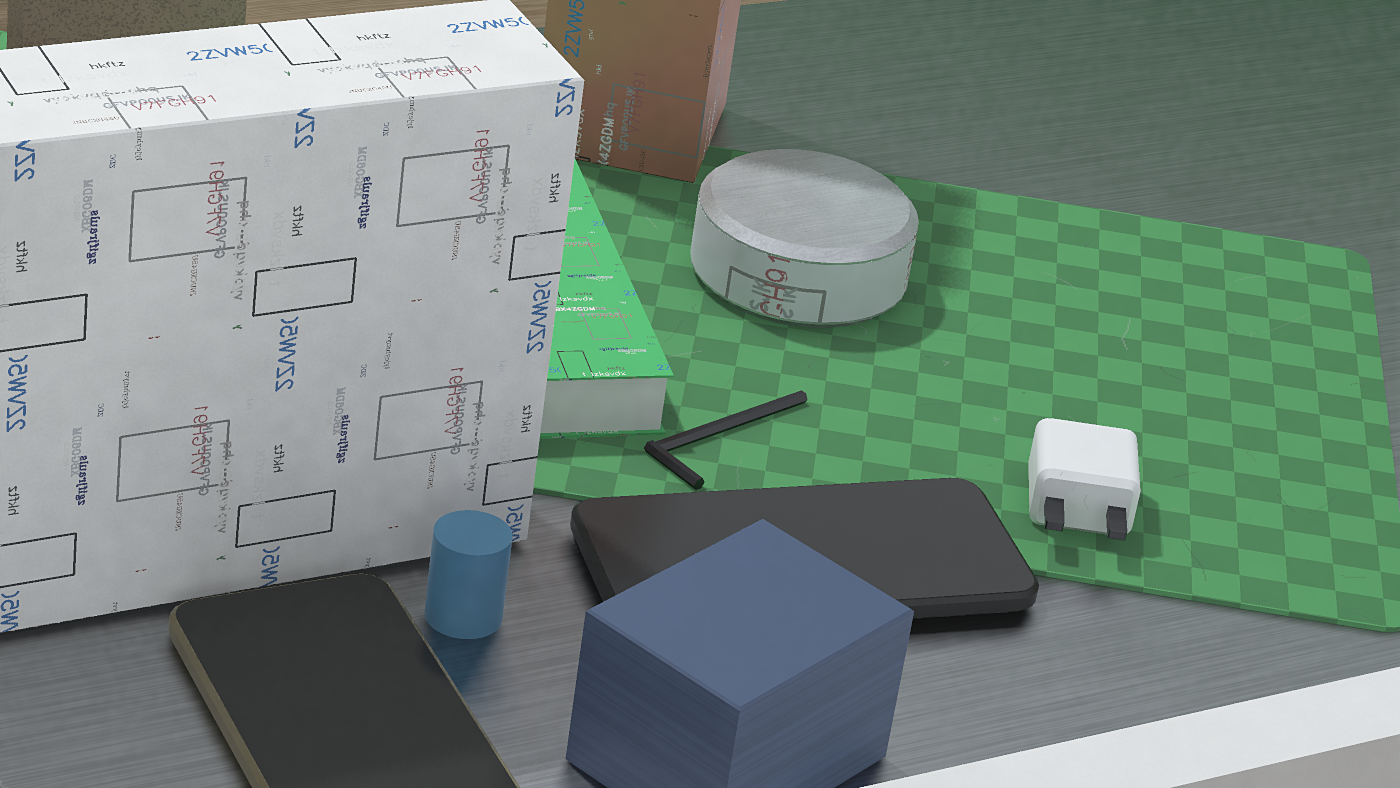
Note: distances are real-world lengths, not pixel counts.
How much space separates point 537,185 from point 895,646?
0.184m

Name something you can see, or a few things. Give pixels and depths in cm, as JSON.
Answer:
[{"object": "box", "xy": [739, 672], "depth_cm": 107.4}, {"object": "phone", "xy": [852, 524], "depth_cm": 123.8}]

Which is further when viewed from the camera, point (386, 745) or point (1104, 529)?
point (1104, 529)

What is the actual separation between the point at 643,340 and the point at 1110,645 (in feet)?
0.672

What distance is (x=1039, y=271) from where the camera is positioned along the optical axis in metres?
1.424

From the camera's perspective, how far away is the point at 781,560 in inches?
44.39

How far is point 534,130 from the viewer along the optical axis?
3.701ft

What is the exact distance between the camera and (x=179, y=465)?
1134 mm

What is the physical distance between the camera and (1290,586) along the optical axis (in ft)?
4.119

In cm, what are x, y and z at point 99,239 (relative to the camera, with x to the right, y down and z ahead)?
(-17.9, -4.6, 107.5)

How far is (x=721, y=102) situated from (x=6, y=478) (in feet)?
1.539

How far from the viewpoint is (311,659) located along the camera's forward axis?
1.136 metres

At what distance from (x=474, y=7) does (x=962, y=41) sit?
0.479 meters

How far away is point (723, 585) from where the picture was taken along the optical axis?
3.648 feet

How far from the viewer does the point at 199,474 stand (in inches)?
44.87

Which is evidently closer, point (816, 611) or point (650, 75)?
point (816, 611)

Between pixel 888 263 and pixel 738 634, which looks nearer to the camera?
pixel 738 634

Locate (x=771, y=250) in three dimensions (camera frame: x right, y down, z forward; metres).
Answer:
(0.027, -0.054, 1.345)
